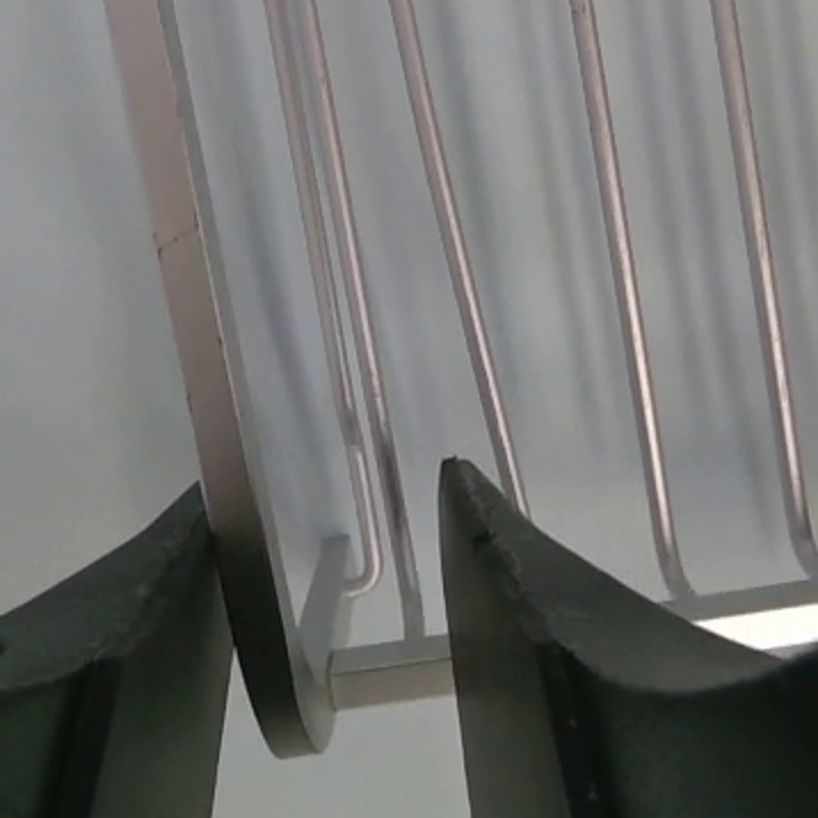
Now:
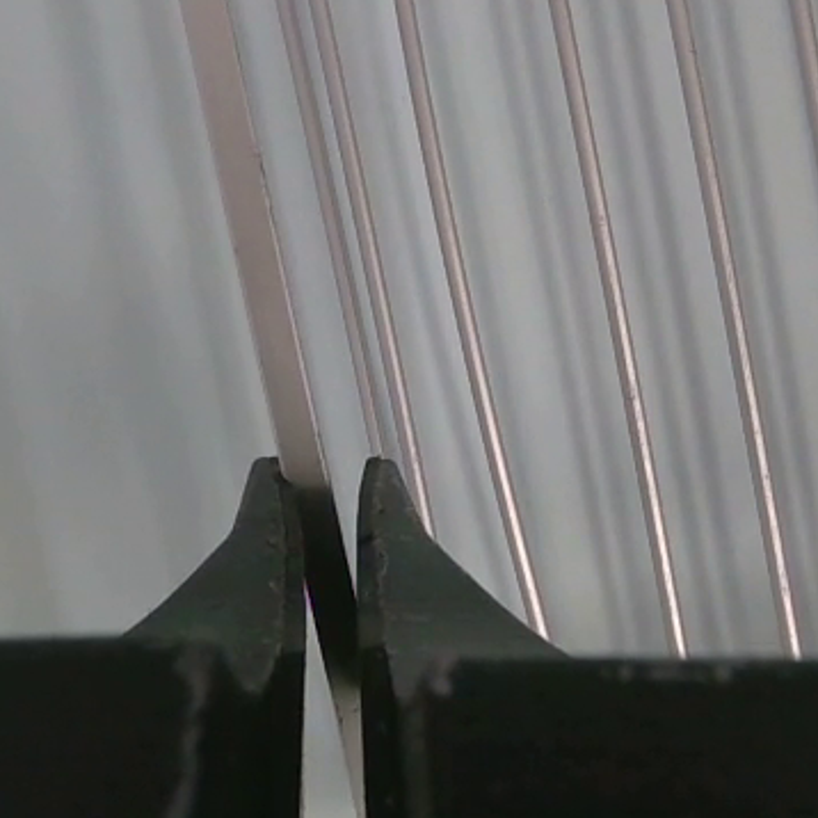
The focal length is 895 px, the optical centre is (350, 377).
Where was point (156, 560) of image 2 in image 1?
hidden
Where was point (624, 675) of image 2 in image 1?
on the gripper
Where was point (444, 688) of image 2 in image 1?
on the gripper
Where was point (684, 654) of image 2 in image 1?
on the gripper
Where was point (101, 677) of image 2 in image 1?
on the gripper
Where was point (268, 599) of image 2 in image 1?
on the gripper
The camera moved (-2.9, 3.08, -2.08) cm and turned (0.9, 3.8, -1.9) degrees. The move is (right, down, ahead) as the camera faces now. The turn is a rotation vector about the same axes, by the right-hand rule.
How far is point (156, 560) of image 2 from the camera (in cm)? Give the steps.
Match in image 1: hidden, so can't triangulate
Depth ≈ 22.7 cm
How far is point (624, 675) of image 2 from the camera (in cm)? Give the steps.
Match in image 1: it moves with the camera, so can't triangulate
Depth ≈ 3.2 cm
